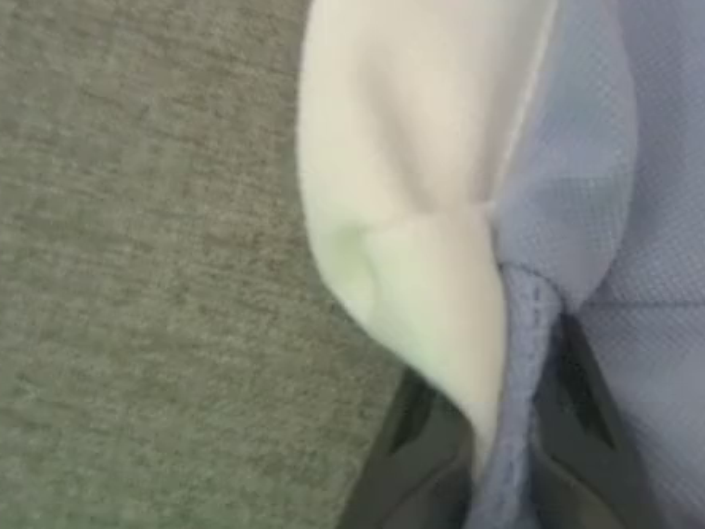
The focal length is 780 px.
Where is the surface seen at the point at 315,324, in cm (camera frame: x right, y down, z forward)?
(-0.4, 0.7, 10.2)

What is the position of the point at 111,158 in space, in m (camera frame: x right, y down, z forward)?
(-0.030, -0.014, 0.107)

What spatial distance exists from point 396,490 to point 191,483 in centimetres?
3.3

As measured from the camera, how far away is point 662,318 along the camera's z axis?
0.319 feet

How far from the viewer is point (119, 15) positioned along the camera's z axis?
11.3 centimetres

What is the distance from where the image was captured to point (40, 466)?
0.322 feet

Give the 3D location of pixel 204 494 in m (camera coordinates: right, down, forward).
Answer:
(-0.016, 0.026, 0.097)

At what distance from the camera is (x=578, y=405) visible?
82 mm

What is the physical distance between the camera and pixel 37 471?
98mm

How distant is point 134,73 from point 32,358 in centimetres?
3.8

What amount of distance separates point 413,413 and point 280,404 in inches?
0.86

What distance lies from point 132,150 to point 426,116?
3.8 centimetres

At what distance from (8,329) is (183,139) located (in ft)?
0.099

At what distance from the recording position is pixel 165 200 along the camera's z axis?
106 mm

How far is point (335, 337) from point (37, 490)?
36 millimetres

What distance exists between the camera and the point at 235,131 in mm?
108

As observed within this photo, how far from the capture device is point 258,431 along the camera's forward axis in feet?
0.324

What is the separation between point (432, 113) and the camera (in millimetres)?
99
